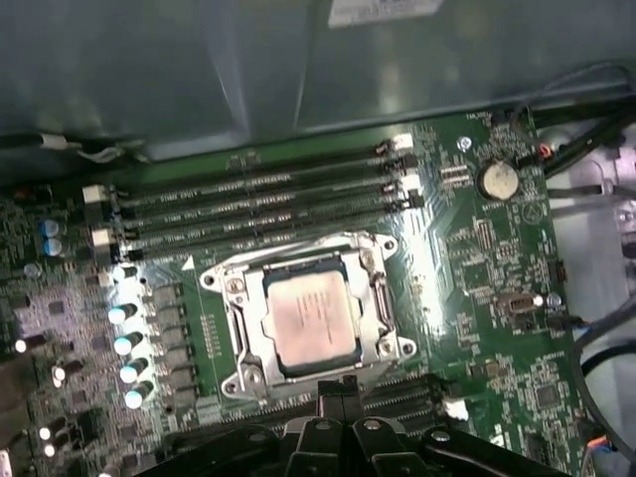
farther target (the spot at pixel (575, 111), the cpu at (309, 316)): the spot at pixel (575, 111)
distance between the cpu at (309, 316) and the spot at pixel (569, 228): 16.9 centimetres
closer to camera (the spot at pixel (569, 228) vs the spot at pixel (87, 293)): the spot at pixel (87, 293)
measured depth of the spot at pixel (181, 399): 19.0 centimetres
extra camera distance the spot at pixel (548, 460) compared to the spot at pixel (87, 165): 3.4 centimetres
